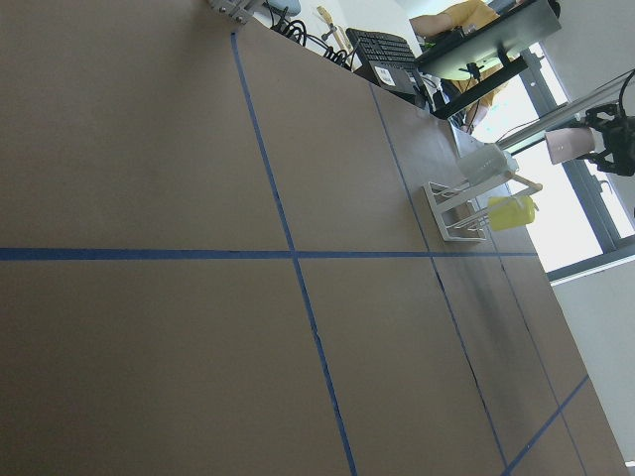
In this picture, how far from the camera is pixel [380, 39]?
Roughly 1.421 m.
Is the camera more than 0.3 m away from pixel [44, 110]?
yes
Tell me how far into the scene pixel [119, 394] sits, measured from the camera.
Depth: 0.360 m.
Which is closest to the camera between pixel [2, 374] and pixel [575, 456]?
I'd say pixel [2, 374].
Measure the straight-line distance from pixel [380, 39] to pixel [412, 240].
roughly 0.841 m
